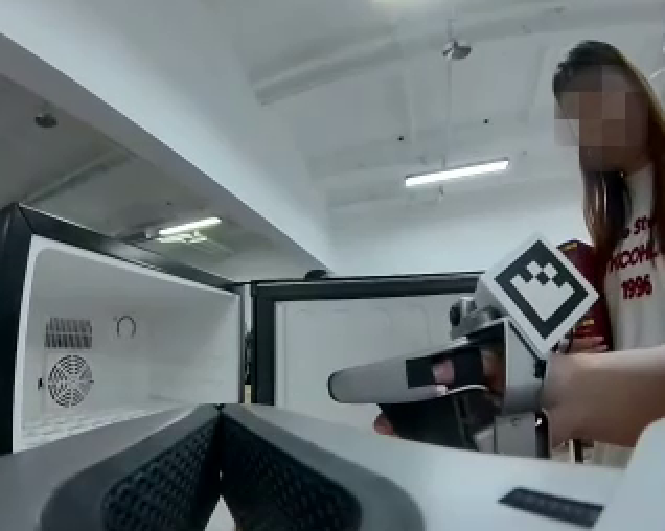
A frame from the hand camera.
**The spot at pixel (x=272, y=189) vs the spot at pixel (x=136, y=276): how much deeper into the scene is the first? Round it.**
2.8m

**Which is closest to the camera between the spot at pixel (x=17, y=394) and the spot at pixel (x=297, y=141)?**
the spot at pixel (x=17, y=394)

**Along the optical axis, what's the offset from the spot at pixel (x=239, y=145) to the spot at pixel (x=448, y=176)? Round it.**
1.6m

**How far is the spot at pixel (x=176, y=170) from me, looking through this camera? Round it.**
1.8m

**Kindly provide the distance between the spot at pixel (x=239, y=145) and the spot at pixel (x=297, y=141). Round it.**
1.5m

**Kindly provide the distance between the spot at pixel (x=272, y=189) and the spot at pixel (x=17, y=394). Round it.**
3.1m

